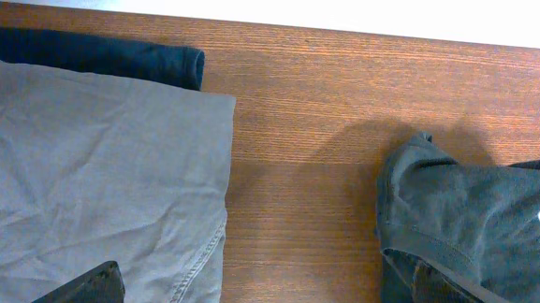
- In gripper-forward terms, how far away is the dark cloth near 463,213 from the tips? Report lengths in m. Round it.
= 0.15
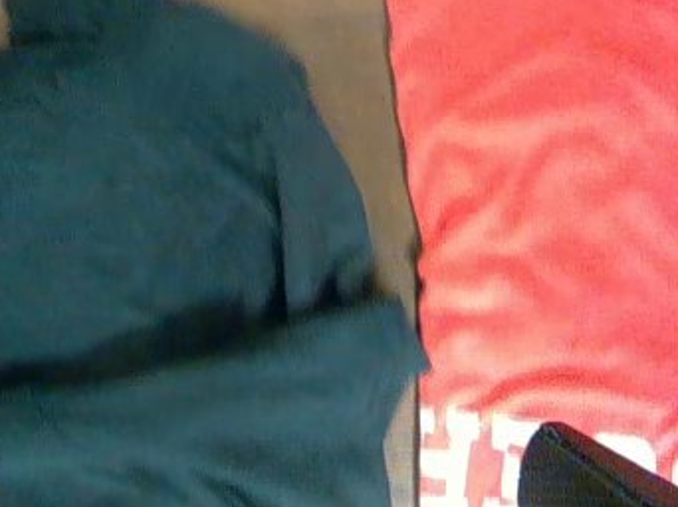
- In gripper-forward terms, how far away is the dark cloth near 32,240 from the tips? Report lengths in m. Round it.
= 0.27
